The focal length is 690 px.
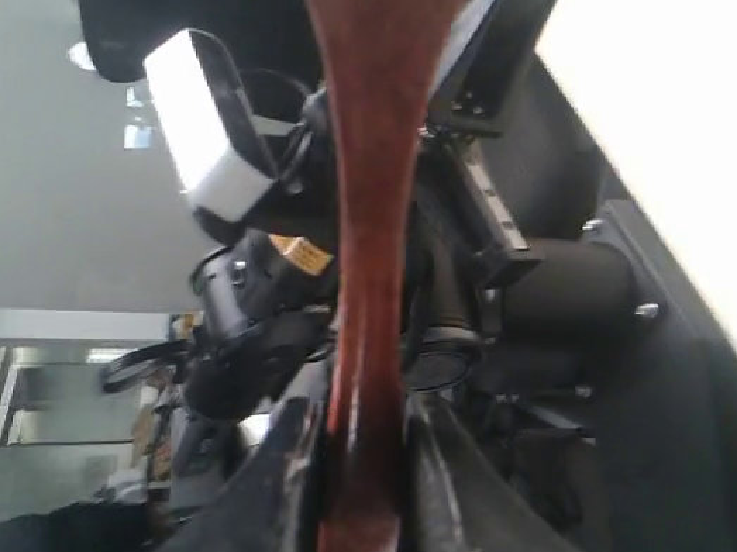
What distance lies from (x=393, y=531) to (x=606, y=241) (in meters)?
0.349

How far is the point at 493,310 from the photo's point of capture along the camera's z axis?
365 mm

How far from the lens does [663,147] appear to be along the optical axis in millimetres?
420

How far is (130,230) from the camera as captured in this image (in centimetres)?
194.7

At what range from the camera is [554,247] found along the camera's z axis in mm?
396

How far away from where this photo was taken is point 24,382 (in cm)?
273.1

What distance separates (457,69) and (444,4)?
6.96 inches

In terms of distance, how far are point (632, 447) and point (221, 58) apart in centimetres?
32.0

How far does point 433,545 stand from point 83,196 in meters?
1.956

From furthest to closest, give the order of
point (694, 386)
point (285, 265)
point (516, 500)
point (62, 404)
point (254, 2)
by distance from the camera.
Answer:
point (62, 404)
point (254, 2)
point (694, 386)
point (285, 265)
point (516, 500)

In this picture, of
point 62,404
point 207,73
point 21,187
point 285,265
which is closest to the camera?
point 207,73

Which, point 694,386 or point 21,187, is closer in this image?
point 694,386

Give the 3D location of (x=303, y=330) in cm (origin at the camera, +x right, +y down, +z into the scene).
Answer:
(-3.0, 2.5, 32.6)

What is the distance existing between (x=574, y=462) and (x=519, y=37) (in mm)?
314

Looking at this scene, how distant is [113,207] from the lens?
189.1cm

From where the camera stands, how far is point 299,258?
301mm

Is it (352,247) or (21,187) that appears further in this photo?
(21,187)

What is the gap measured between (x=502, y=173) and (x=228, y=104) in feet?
1.341

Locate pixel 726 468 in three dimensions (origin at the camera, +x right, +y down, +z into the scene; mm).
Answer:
(179, 96, 353)

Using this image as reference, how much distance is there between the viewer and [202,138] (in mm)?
231

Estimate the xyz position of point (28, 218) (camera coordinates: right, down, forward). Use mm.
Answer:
(-925, -156, 1907)

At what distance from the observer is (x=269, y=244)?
308 mm
